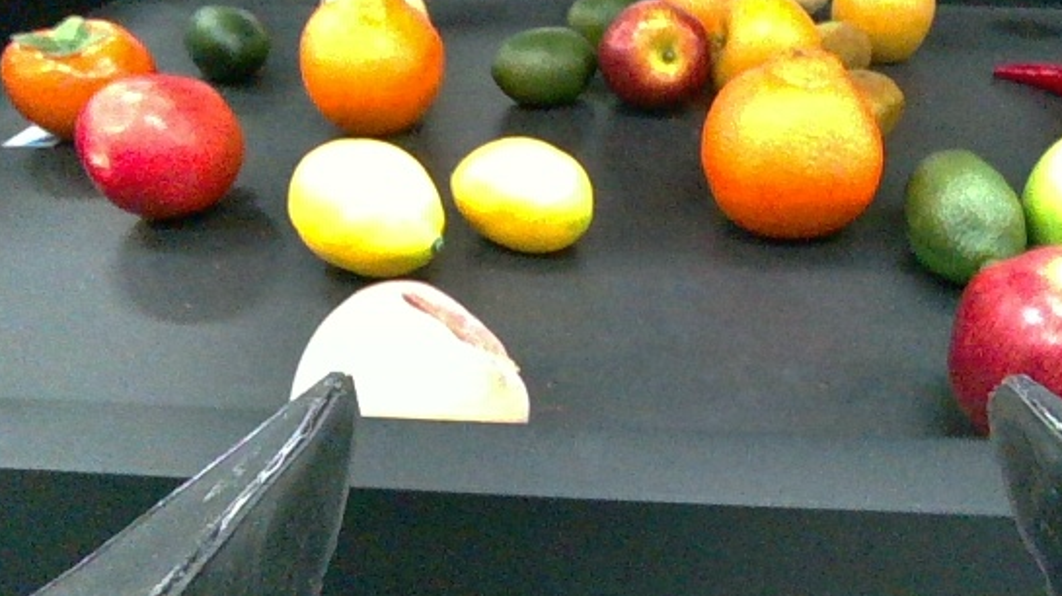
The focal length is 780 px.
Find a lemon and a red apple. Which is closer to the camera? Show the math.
Lemon: pixel (367, 203), depth ≈ 37.9 cm
Red apple: pixel (162, 143), depth ≈ 41.9 cm
Comparison: 37.9 < 41.9
Closer: lemon
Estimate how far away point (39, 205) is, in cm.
46.6
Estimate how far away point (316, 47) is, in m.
0.51
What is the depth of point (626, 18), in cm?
58.2
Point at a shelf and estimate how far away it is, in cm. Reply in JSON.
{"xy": [758, 337], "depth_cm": 36.8}
